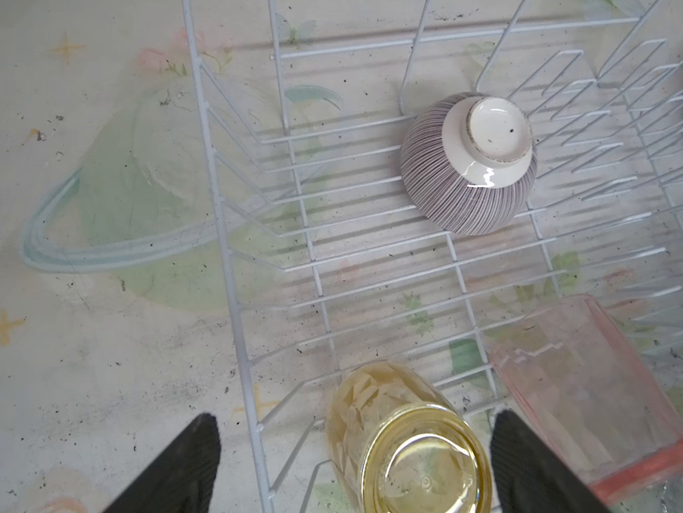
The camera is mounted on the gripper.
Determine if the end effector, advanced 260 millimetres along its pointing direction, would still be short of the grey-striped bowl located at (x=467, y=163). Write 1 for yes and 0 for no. 0
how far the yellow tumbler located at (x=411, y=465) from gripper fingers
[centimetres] 8.8
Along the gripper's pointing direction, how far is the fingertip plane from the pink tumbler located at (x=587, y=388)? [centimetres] 7.7
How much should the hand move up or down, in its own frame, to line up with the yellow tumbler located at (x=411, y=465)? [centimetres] down 7.4
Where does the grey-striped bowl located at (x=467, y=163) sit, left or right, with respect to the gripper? right
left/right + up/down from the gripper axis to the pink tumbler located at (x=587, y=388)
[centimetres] right 12.9, down 7.2
